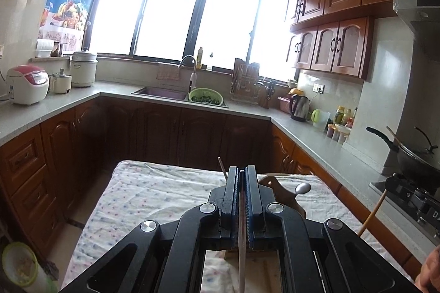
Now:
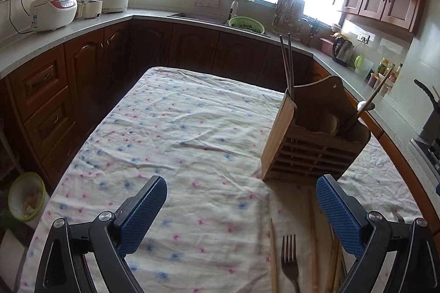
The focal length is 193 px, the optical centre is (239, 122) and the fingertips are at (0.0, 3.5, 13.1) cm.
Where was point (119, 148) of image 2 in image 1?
[110, 243]
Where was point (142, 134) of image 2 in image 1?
[125, 230]
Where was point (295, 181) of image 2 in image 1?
[251, 256]
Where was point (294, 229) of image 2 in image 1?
[253, 292]
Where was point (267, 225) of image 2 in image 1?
[230, 291]
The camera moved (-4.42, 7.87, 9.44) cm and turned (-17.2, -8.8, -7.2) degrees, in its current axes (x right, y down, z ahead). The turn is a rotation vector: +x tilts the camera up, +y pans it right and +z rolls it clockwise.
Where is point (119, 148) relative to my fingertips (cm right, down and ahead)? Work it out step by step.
Match in image 1: (110, 243)
Lens distortion: too large to triangulate
Depth ≈ 27.4 cm
Right of the camera ≈ -19.9 cm
Down from the camera ≈ 4.4 cm
From the fingertips = (right, down, depth) - fingertips = (-19.9, 4.4, 27.4) - (0.0, 3.5, 13.1) = (-19.9, 0.9, 14.3) cm
Between the fingers? no
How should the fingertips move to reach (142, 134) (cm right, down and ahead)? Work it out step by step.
Match in image 1: (125, 230)
Lens distortion: too large to triangulate
Depth ≈ 31.6 cm
Right of the camera ≈ -17.6 cm
Down from the camera ≈ 2.2 cm
From the fingertips = (right, down, depth) - fingertips = (-17.6, 2.2, 31.6) - (0.0, 3.5, 13.1) = (-17.6, -1.3, 18.5) cm
Between the fingers? no
